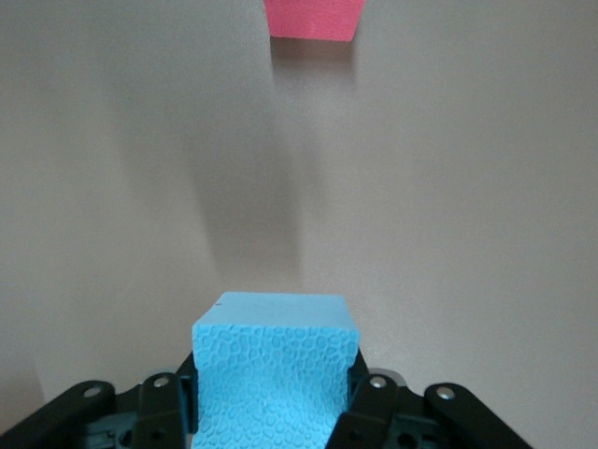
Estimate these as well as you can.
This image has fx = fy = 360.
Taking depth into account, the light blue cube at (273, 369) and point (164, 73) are 0.24 m apart.
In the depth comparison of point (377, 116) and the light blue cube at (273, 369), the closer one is the light blue cube at (273, 369).
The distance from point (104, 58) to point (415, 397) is 0.30 m.
